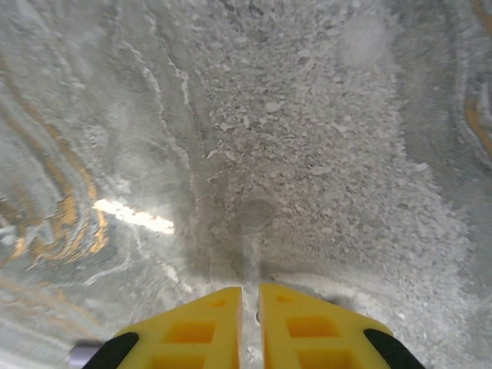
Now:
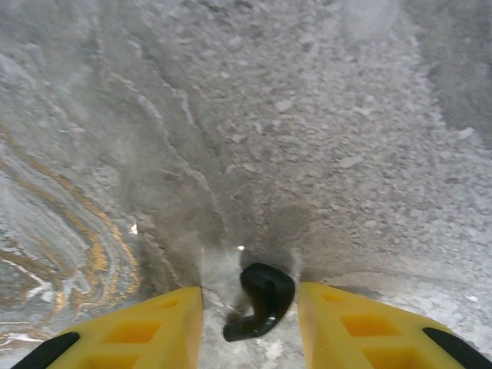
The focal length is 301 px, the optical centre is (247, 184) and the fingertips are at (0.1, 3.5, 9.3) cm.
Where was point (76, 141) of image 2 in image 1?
[74, 95]
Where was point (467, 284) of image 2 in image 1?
[399, 302]
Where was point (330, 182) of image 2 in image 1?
[299, 185]
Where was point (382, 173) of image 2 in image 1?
[345, 186]
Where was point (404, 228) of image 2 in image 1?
[355, 241]
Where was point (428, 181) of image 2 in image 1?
[383, 203]
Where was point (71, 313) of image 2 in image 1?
[27, 262]
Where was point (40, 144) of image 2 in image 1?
[38, 90]
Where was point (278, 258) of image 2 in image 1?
[238, 246]
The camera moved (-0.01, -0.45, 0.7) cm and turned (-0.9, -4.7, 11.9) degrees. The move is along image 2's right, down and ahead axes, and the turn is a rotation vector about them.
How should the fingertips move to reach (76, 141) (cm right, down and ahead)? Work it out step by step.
Same point in image 1: (74, 95)
Lens distortion: small
With the camera's turn undone = (74, 95) rotated by (0.9, 4.7, -11.9) degrees = (90, 128)
Shift in x = 90 − 76 = 14 px
Pixels from centre = 90 − 247 = -157 px
Depth = (focal length × move right − pixels from centre × move ahead) / shift = (301 × (-0.01) − (-157) × 0.7) / 14 = (-3.01 − (-109.9)) / 14 = 106.89 / 14 = 7.6 cm
Right of the camera = (x − centre x) × depth / focal length = (76 − 247) × 7.6 / 301 = -4.3 cm
Down from the camera = (y − centre y) × depth / focal length = (141 − 184) × 7.6 / 301 = -1.1 cm
From the fingertips = (right, down, depth) − fingertips = (-4.3, -1.1, 7.6) − (0.1, 3.5, 9.3) = (-4.4, -4.6, -1.7) cm
Between the fingers? no
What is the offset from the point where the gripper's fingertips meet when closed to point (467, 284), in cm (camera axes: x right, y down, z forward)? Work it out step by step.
Same point in image 1: (399, 302)
Lens distortion: small
With the camera's turn undone = (399, 302) rotated by (0.9, 4.7, -11.9) degrees = (452, 264)
Shift in y = 264 − 284 = -20 px
Pixels from centre = 264 − 184 = 80 px
Depth = (focal length × move down − pixels from centre × move ahead) / shift = (301 × (-0.45) − 80 × 0.7) / (-20) = (-135.45 − 56) / (-20) = -191.45 / (-20) = 9.6 cm
Right of the camera = (x − centre x) × depth / focal length = (467 − 247) × 9.6 / 301 = 7.0 cm
Down from the camera = (y − centre y) × depth / focal length = (284 − 184) × 9.6 / 301 = 3.2 cm
From the fingertips = (right, down, depth) − fingertips = (7.0, 3.2, 9.6) − (0.1, 3.5, 9.3) = (6.9, -0.3, 0.3) cm
Between the fingers? no
